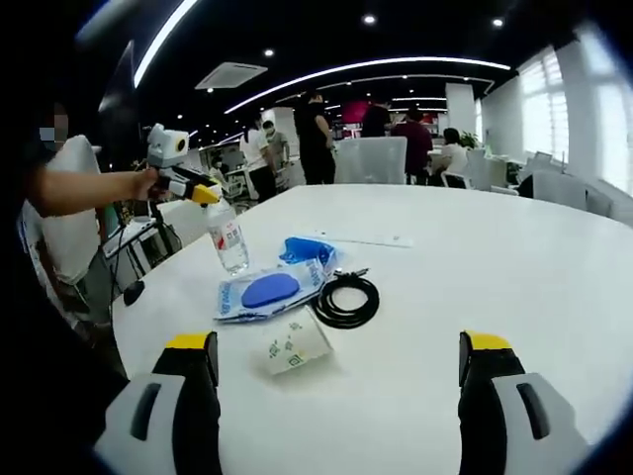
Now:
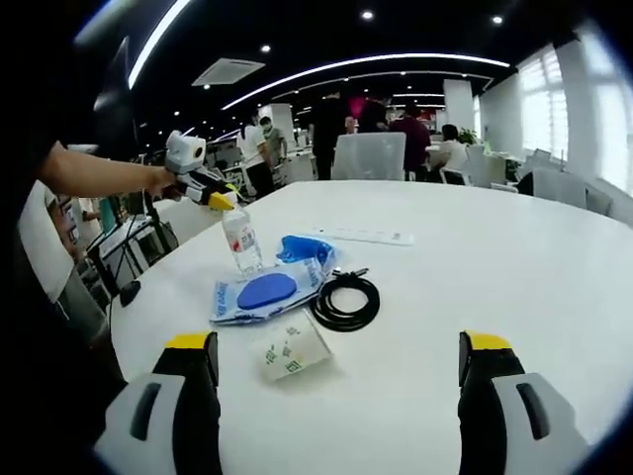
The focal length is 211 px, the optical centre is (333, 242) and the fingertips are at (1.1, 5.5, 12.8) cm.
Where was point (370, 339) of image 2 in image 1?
[370, 337]
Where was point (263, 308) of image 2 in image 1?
[266, 306]
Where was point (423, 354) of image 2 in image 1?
[422, 352]
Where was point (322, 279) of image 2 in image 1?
[323, 279]
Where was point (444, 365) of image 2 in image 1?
[443, 363]
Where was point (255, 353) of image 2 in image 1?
[258, 348]
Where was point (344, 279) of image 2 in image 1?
[345, 279]
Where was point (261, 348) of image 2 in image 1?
[264, 344]
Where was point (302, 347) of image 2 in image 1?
[303, 343]
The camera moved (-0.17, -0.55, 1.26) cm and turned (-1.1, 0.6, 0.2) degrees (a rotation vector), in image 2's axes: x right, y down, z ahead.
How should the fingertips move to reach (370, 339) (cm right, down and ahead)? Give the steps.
Same point in image 1: (370, 337)
Lens distortion: small
Corrected for the turn = (370, 337) rotated by (1.1, -0.6, -0.2) degrees = (368, 332)
Parallax in y = 332 - 339 = -7 px, too small to triangulate
Depth ≈ 27.1 cm
Right of the camera ≈ 5.3 cm
Down from the camera ≈ 13.8 cm
Offset = (right, down, depth) - fingertips = (5.3, 13.8, 27.1) - (1.1, 5.5, 12.8) = (4.2, 8.3, 14.3) cm
If I closed now, would that point be between the fingertips? no
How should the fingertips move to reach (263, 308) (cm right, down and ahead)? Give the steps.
Same point in image 1: (266, 306)
Lens distortion: small
Corrected for the turn = (266, 306) rotated by (1.1, -0.6, -0.2) degrees = (264, 302)
Parallax in y = 302 - 308 = -6 px, too small to triangulate
Depth ≈ 34.0 cm
Right of the camera ≈ -12.1 cm
Down from the camera ≈ 11.5 cm
Offset = (right, down, depth) - fingertips = (-12.1, 11.5, 34.0) - (1.1, 5.5, 12.8) = (-13.2, 6.0, 21.2) cm
If I closed now, would that point be between the fingertips? no
